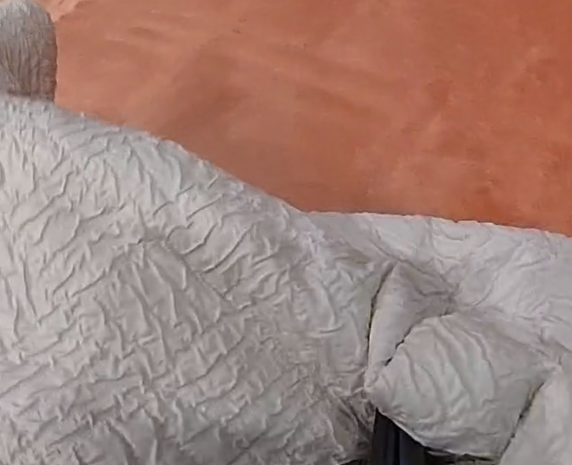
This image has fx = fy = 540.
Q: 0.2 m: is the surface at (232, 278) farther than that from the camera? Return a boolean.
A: False
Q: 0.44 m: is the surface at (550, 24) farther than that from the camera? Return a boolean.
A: False
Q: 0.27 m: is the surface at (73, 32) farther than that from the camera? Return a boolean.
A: True
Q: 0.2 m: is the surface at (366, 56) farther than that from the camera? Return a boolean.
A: True
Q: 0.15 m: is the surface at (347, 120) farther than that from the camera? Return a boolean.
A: True
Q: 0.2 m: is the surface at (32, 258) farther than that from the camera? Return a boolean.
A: False
